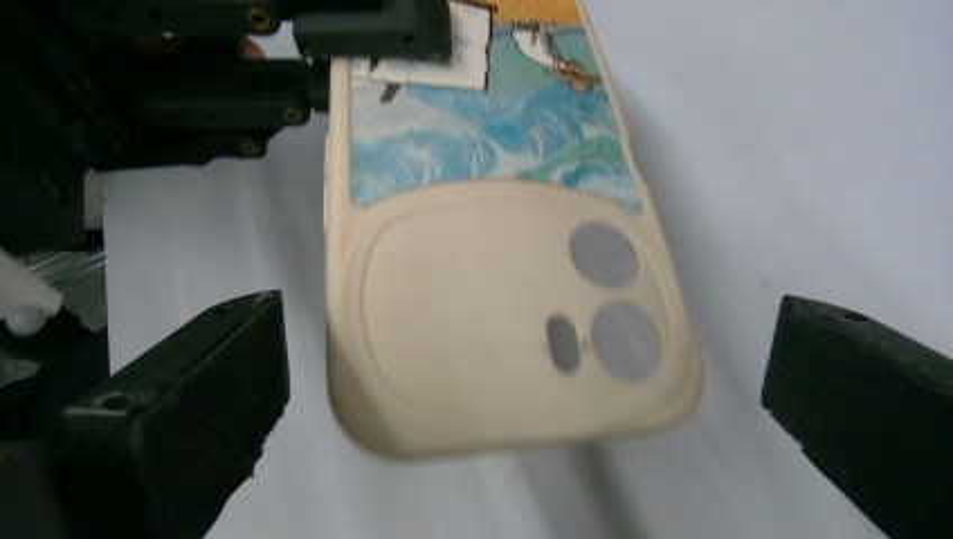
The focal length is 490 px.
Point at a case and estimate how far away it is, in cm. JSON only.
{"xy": [495, 326], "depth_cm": 10.2}
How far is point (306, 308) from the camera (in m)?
0.22
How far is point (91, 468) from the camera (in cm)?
5.4
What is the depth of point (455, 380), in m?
0.10
